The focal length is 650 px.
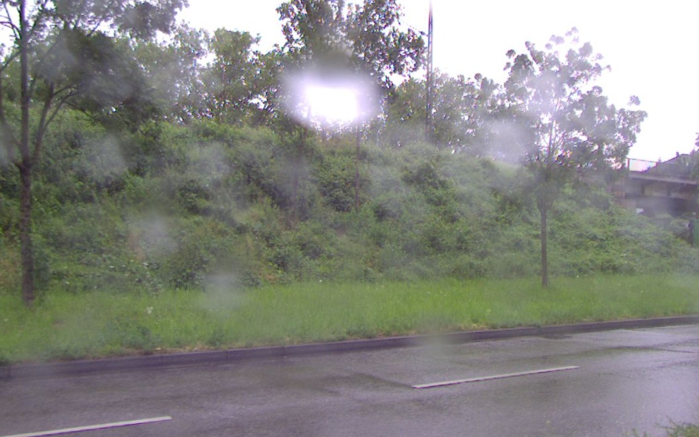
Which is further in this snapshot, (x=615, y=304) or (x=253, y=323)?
(x=615, y=304)

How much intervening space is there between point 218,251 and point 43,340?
8363 millimetres

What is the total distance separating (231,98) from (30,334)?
45464mm

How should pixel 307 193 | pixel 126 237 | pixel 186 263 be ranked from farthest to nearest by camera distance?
pixel 307 193 → pixel 126 237 → pixel 186 263

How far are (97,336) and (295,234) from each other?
1104 centimetres

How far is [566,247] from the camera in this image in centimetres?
2713

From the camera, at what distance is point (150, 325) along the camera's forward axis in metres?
10.1

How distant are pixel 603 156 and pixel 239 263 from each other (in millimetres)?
12780

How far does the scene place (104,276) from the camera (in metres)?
15.1

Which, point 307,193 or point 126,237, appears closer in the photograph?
point 126,237

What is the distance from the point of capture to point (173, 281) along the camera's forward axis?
15.6 metres

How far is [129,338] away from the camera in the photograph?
9.30 m

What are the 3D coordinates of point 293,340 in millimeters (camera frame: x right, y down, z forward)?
(-925, 1926, 10532)

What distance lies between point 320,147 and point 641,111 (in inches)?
539

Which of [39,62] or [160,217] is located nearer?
[39,62]

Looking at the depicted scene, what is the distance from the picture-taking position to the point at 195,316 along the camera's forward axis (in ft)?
38.4

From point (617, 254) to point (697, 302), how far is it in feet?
30.8

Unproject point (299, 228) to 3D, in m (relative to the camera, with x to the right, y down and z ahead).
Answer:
(-1.55, 0.30, 19.79)

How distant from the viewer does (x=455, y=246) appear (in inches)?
973

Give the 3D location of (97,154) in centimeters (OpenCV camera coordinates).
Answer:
(-817, -197, 2046)

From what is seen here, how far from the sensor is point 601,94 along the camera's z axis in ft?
62.7

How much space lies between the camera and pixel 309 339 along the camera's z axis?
1059 cm

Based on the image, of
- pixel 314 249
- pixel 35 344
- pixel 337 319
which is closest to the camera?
pixel 35 344
